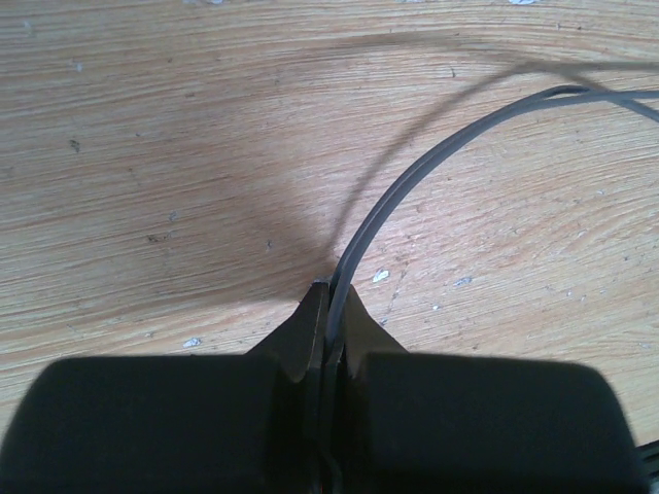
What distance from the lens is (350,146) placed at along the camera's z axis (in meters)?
0.130

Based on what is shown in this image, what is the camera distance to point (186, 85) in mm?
109

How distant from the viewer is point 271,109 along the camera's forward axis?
0.118 m

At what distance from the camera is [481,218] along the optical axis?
158mm

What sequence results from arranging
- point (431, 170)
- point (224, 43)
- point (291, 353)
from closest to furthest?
point (291, 353), point (224, 43), point (431, 170)

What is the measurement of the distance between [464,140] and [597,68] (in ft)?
0.178

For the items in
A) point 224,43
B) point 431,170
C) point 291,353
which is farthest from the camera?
point 431,170

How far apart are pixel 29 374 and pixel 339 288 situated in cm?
11.1

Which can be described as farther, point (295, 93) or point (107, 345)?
point (107, 345)

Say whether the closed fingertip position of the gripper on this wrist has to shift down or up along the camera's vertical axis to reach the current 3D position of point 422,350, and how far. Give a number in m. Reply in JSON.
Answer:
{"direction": "down", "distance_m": 0.029}

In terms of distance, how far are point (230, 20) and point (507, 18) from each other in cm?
8.4

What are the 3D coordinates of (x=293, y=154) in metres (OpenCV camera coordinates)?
(-0.011, -0.029, 0.126)

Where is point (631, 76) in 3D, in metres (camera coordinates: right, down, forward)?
(0.110, -0.062, 0.145)

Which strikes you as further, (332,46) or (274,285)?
(274,285)

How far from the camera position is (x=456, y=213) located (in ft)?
0.503

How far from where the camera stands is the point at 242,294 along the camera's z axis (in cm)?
14.5

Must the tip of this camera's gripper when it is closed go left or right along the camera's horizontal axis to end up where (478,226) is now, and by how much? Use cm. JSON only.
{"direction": "right", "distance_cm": 6.5}

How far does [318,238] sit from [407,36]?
0.069 meters

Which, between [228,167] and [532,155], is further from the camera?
[532,155]

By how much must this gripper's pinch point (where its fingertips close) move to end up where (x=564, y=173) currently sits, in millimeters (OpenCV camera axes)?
(99, -47, 8)

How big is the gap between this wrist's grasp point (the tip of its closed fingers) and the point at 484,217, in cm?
7.4

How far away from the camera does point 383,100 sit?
0.412 feet

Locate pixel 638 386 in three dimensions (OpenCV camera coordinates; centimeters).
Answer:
(19.7, 8.8, 25.4)

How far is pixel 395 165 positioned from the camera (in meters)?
0.137

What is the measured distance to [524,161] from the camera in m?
0.150

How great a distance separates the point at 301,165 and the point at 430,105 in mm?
46
